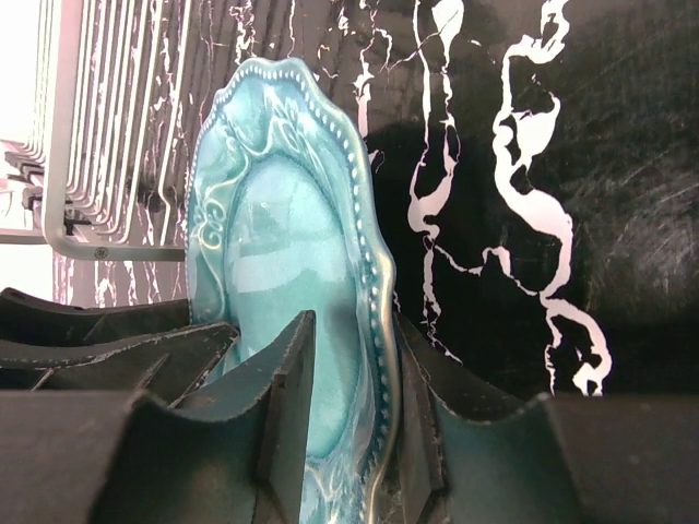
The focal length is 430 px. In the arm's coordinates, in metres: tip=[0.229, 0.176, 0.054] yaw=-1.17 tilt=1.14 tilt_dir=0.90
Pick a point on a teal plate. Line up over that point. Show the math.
Teal plate: pixel (285, 240)
Going straight down, the gripper lands at: (419, 317)
Gap right in the image ≈ -0.051 m
Gap up in the image ≈ 0.035 m
Image right, in the arm's axes = (cos(yaw), sin(yaw)) = (cos(-1.17), sin(-1.17)) = (0.390, -0.921)
Image up, in the arm's axes = (-sin(yaw), cos(yaw)) = (0.921, 0.390)
Move = gap right * image right + gap up * image up = -0.051 * (0.390, -0.921) + 0.035 * (0.921, 0.390) = (0.012, 0.061) m
Goal = tip + move = (0.229, 0.176) + (0.012, 0.061) = (0.241, 0.237) m
Length of the move = sqrt(0.012^2 + 0.061^2) = 0.062 m
Lined up already (within 0.02 m)? 0.062 >= 0.02, so no
